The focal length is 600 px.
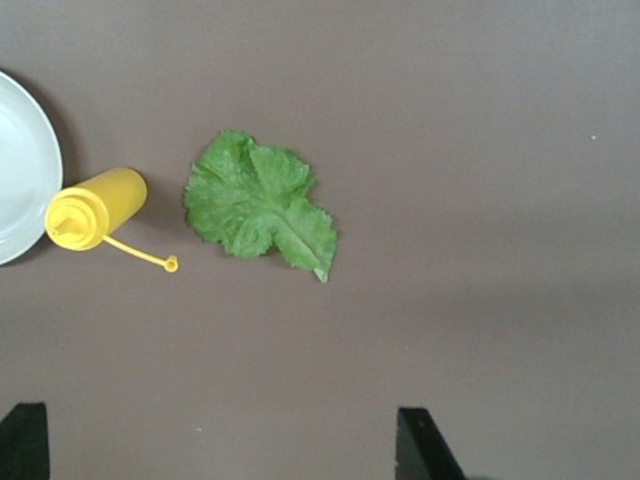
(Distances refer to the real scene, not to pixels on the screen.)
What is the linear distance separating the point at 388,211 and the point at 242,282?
0.522 feet

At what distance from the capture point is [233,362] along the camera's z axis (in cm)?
61.2

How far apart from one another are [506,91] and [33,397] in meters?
0.564

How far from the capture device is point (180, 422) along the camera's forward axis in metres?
0.625

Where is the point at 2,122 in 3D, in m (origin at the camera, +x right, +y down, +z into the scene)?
(-0.299, -0.110, 0.530)

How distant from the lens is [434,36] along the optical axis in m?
0.544

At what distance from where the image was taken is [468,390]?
637 mm

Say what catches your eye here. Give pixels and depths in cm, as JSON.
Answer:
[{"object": "lettuce leaf", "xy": [262, 203], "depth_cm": 56.0}]

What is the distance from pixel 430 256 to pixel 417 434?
46.9 cm

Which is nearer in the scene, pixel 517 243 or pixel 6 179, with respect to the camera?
pixel 6 179

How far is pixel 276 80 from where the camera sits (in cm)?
54.4

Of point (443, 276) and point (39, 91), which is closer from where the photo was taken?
point (39, 91)

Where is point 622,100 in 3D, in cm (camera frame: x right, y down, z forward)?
(28.0, -13.0, 57.1)

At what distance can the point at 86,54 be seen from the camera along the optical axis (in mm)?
525

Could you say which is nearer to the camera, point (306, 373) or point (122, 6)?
point (122, 6)

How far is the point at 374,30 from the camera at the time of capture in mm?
539

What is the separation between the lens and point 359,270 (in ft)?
1.956

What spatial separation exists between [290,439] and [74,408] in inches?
8.99
